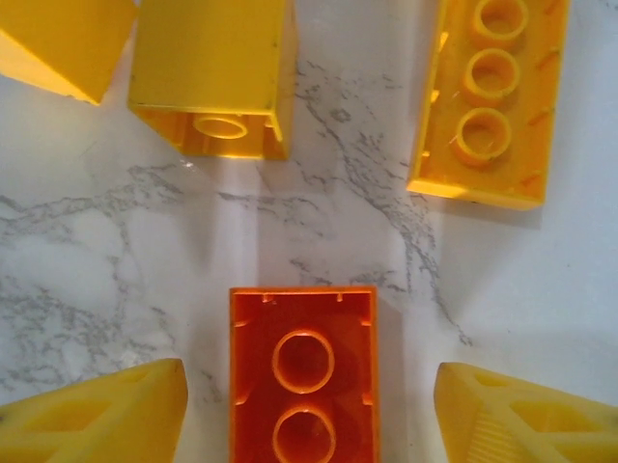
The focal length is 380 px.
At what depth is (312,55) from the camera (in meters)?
0.11

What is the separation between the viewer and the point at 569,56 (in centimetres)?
10.7

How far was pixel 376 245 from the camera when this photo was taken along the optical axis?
0.10 m

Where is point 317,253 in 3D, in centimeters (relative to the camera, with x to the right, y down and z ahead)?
(0.2, 0.5, 10.5)

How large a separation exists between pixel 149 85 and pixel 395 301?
79 millimetres

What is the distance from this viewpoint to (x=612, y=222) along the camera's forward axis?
0.333 ft

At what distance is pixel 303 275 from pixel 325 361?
27 millimetres

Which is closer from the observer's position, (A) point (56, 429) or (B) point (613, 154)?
(A) point (56, 429)

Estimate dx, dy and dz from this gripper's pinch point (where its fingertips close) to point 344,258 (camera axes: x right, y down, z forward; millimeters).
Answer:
(9, -29, 11)

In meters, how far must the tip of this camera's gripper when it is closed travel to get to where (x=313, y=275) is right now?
0.03

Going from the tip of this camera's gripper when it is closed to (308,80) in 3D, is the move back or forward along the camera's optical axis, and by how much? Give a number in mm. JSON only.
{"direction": "forward", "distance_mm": 17}

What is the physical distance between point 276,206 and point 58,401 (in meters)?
0.07

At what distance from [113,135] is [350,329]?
8.8 centimetres

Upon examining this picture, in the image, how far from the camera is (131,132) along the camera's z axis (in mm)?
112

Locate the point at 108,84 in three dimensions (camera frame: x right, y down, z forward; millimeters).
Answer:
(-57, -43, 107)

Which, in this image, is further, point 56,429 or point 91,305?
point 91,305

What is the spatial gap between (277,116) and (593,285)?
9.3 cm

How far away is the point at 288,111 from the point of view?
0.324 ft

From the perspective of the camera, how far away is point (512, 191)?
91 mm

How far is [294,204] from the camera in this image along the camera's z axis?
0.350 feet

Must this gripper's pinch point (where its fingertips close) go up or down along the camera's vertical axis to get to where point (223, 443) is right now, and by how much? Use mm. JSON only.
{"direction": "down", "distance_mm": 19}

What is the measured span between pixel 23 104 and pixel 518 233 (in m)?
0.15

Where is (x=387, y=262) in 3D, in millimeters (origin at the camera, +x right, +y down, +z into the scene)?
(21, 8, 103)

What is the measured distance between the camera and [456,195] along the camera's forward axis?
0.314 ft
